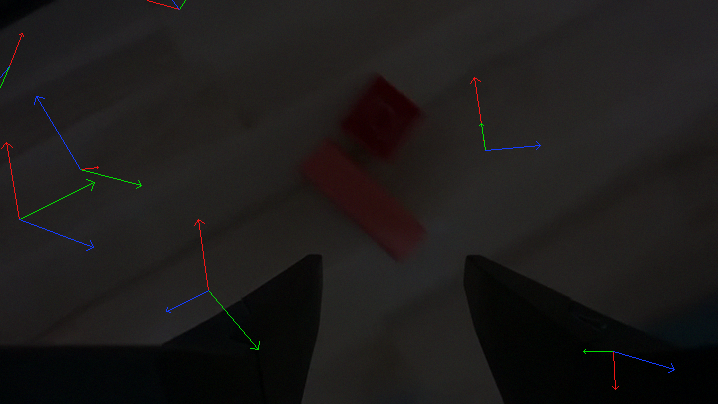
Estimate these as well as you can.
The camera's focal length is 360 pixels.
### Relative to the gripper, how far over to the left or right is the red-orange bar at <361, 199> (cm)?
1.1 cm left, approximately.

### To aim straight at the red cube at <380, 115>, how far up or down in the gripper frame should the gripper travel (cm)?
Target offset 3.6 cm up.

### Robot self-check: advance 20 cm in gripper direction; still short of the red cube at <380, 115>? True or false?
False.

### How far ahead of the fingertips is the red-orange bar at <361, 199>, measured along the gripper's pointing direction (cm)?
Looks like 8.4 cm.

